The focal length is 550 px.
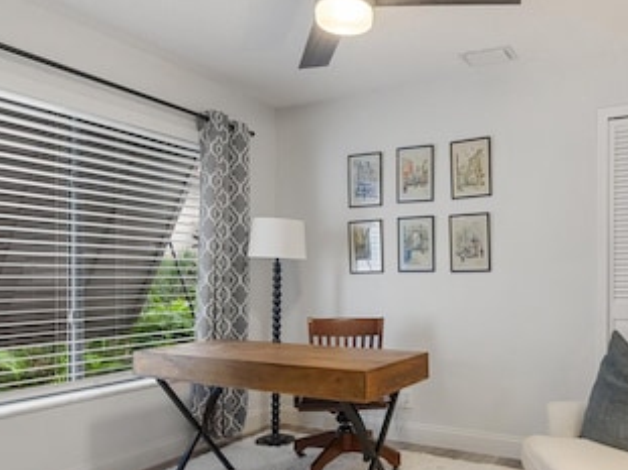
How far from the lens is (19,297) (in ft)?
9.92

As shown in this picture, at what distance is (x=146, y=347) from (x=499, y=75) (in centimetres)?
273

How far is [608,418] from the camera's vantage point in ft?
6.66

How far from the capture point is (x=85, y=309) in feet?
10.8

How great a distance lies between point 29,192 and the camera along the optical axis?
3.09 meters

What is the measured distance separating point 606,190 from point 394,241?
4.57ft

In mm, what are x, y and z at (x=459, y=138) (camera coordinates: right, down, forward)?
(944, -610, 3461)

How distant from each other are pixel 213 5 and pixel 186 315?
6.16ft

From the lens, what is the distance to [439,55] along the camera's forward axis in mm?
3214

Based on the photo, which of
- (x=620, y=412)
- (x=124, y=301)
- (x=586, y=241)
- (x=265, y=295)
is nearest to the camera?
(x=620, y=412)

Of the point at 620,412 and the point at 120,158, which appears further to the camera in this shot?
the point at 120,158

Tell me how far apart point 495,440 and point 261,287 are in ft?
6.53

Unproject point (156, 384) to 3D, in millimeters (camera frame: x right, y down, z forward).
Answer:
(-892, 901, 3446)

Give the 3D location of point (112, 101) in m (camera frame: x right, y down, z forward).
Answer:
(-1.04, -0.70, 3.36)

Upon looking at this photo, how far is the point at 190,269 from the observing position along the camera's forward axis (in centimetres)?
384

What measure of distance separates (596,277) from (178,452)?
2.74 m

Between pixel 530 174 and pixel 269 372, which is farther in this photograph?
pixel 530 174

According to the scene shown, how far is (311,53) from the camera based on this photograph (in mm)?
2521

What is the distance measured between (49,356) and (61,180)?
91 cm

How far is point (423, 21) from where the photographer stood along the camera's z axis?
9.28 feet

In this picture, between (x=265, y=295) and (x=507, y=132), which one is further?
(x=265, y=295)

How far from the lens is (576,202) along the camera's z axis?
2.99m

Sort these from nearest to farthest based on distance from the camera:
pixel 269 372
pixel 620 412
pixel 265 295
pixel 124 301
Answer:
pixel 620 412 → pixel 269 372 → pixel 124 301 → pixel 265 295
